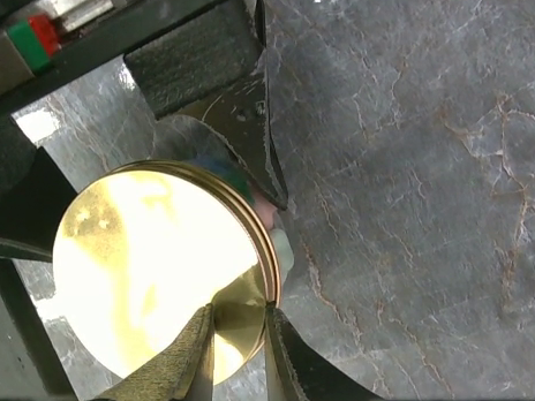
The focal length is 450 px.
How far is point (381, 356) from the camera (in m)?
0.209
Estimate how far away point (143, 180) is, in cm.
14.3
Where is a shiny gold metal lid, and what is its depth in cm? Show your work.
Location: (158, 242)
Endpoints: (53, 263), (279, 277)
Size in pixels = sqrt((279 - 53)^2 + (277 - 263)^2) = 226 px
Physical size: about 7.9 cm
Depth = focal length * physical size / size in pixels = 450 * 7.9 / 226 = 15.7 cm
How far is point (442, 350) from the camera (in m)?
0.199
